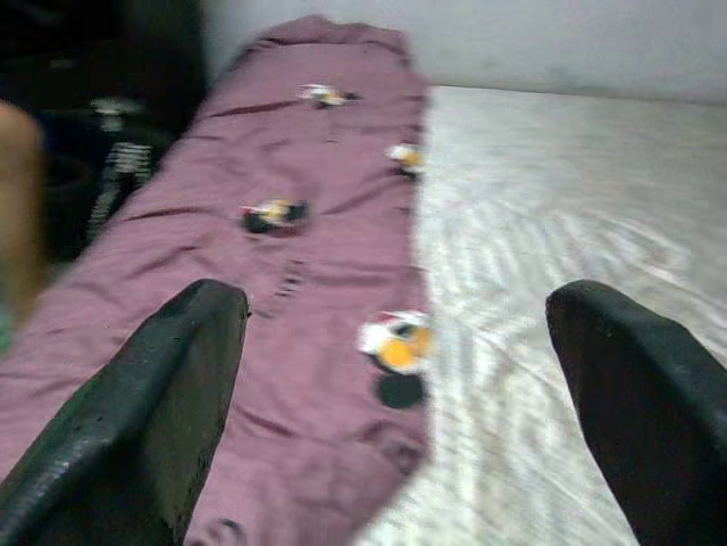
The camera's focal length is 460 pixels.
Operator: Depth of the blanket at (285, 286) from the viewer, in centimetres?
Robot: 58.3
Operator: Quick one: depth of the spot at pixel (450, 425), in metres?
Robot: 0.468
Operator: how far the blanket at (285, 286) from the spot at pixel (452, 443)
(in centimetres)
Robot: 27.0
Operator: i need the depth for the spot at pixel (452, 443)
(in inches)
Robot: 17.9
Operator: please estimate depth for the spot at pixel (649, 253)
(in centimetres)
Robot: 70.1
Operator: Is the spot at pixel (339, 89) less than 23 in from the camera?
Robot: No
